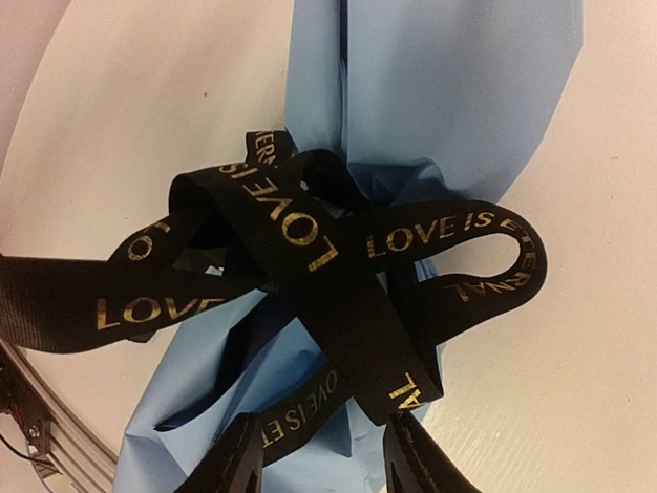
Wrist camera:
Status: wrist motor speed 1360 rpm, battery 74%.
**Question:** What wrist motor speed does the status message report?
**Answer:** 1360 rpm

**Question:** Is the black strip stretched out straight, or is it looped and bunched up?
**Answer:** It is looped and bunched up.

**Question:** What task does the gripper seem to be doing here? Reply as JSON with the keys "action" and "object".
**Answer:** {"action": "reaching to grasp", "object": "black ribbon"}

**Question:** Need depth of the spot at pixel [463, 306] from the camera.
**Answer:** Around 11.5 cm.

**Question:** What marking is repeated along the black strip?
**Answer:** Gold words reading "LOVE IS ETERNAL"

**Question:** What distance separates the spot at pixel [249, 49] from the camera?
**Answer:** Looks like 23.5 cm.

